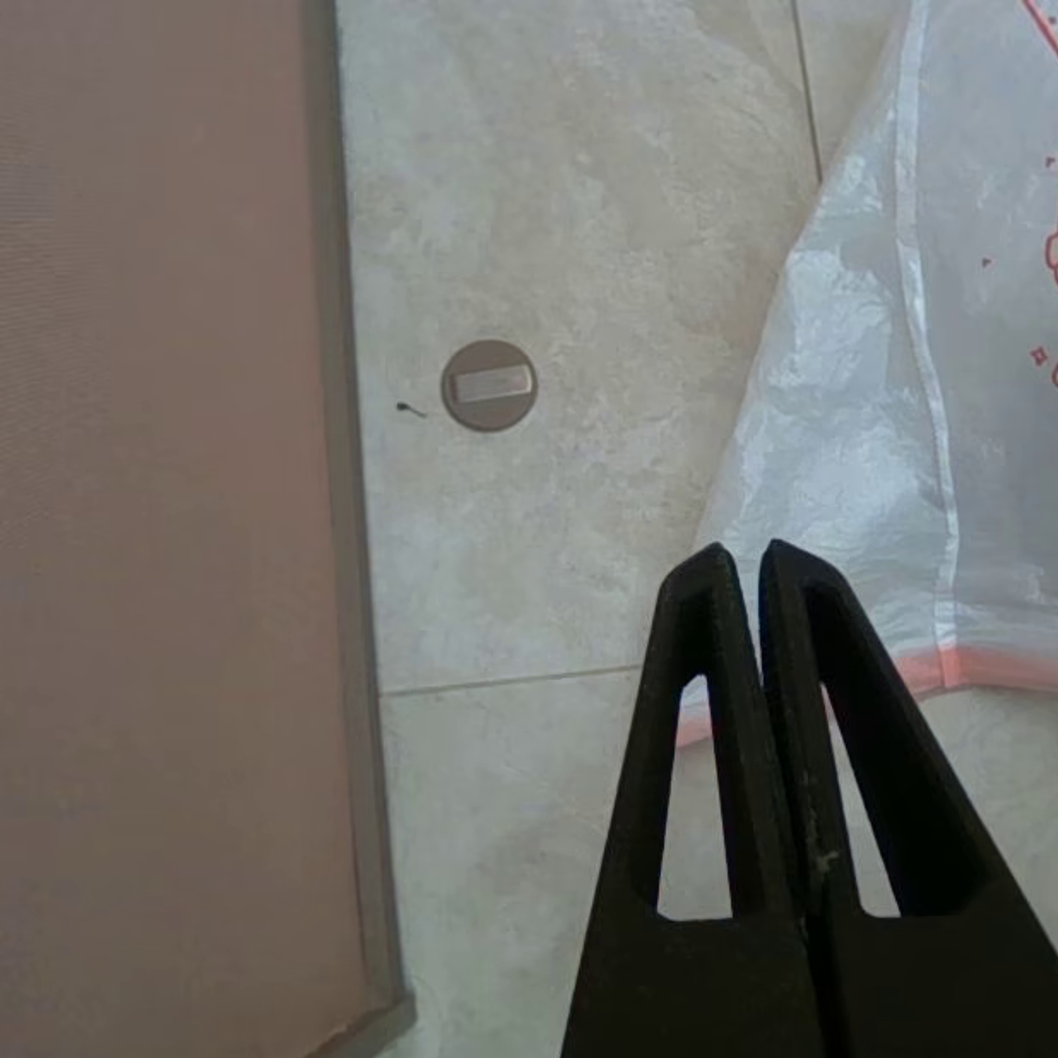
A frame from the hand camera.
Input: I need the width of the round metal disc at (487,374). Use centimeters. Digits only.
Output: 5.8
